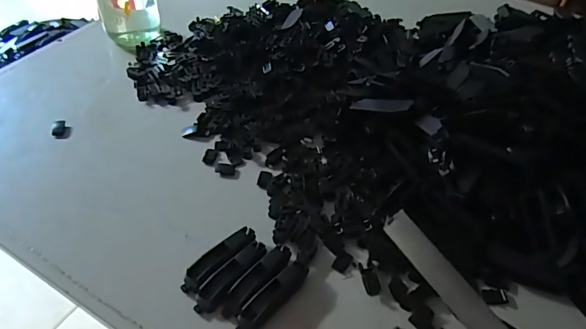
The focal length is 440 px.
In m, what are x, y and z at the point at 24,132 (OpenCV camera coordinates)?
(-0.293, -0.035, 0.480)

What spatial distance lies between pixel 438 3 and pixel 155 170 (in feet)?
2.078

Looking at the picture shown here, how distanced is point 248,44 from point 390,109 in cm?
24.0

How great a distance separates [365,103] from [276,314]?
242 millimetres

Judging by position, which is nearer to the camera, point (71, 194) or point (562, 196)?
point (562, 196)

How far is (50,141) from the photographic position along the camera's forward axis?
0.475 meters

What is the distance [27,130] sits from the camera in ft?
1.581

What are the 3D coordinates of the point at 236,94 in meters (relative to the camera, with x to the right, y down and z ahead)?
(-0.067, -0.084, 0.526)

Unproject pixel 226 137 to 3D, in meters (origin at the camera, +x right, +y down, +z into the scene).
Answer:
(-0.074, -0.030, 0.487)

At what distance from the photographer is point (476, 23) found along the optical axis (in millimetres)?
636

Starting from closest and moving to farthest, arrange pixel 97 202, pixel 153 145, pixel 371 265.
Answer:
pixel 371 265
pixel 97 202
pixel 153 145

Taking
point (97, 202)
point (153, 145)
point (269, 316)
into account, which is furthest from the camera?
point (153, 145)

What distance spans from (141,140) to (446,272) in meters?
0.352

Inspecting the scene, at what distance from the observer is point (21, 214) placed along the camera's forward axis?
414mm

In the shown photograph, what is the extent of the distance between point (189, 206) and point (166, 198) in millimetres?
27

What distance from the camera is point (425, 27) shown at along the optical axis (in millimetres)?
627

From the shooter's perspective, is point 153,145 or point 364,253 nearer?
point 364,253

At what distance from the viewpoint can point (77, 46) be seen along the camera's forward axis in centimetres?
60.7

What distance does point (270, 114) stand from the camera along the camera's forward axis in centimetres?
51.1

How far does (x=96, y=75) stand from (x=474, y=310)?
1.664 feet

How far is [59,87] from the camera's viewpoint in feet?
1.759

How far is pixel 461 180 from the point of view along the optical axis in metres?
0.405

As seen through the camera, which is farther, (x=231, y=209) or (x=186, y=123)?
(x=186, y=123)
